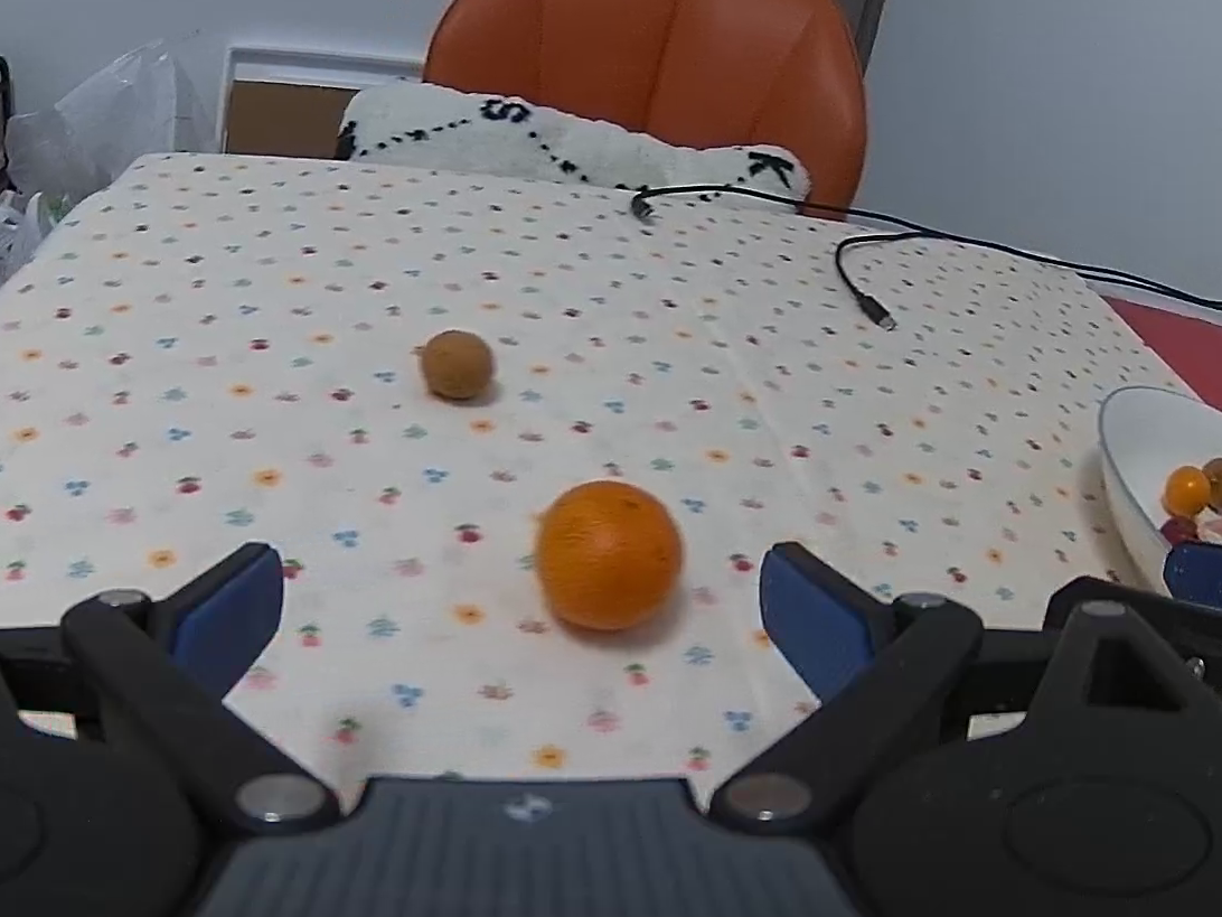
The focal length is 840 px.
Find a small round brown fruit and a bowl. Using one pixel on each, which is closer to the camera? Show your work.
Small round brown fruit: pixel (457, 363), depth ~ 30.3 cm
Bowl: pixel (1153, 429), depth ~ 33.7 cm
Comparison: 30.3 < 33.7
Closer: small round brown fruit
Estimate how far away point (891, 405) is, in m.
0.36
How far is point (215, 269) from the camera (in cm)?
36.2
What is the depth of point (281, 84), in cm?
151.8
